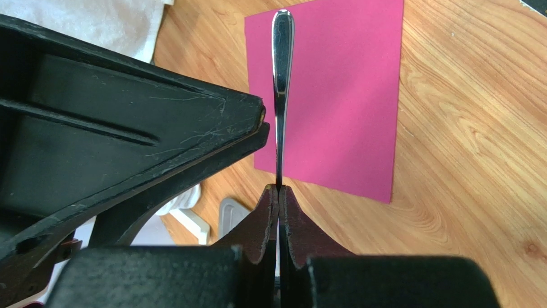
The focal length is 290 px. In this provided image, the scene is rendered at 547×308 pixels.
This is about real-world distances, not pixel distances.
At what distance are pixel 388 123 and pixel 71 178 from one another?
25.2 centimetres

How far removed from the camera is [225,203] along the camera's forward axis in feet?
1.594

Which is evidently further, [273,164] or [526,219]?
[273,164]

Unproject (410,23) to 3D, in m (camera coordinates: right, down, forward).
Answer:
(0.115, -0.110, 0.244)

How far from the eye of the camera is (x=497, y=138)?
219 millimetres

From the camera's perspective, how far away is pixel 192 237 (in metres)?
0.625

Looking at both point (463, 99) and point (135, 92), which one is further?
point (463, 99)

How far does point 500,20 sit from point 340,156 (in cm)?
17.5

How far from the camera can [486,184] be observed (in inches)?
9.08

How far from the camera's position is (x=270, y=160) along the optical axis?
40.1 centimetres

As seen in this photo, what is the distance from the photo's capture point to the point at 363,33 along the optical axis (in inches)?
10.72

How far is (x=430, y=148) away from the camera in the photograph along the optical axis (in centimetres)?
25.5

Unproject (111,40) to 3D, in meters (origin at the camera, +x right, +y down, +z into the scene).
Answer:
(-0.256, -0.179, 0.470)

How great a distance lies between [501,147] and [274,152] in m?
0.247

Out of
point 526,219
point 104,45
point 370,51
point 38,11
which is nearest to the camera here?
point 526,219

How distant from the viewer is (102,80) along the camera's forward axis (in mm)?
102

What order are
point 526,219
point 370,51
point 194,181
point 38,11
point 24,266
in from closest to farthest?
point 24,266 → point 194,181 → point 526,219 → point 370,51 → point 38,11

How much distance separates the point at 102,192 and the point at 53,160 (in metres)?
0.022

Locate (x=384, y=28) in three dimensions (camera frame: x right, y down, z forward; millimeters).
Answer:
(99, -112, 259)

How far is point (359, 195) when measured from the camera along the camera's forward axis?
12.40 inches

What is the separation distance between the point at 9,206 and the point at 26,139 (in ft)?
0.075

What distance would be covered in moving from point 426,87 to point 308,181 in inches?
6.71

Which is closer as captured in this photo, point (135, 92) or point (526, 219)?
point (135, 92)
